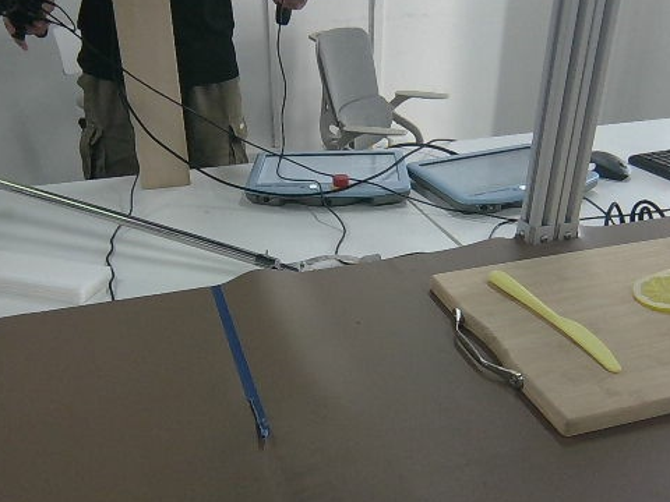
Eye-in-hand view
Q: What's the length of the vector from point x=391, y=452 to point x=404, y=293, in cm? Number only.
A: 23.1
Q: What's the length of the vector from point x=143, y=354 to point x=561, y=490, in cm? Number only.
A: 36.1
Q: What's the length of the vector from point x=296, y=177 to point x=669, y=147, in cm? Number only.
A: 84.3
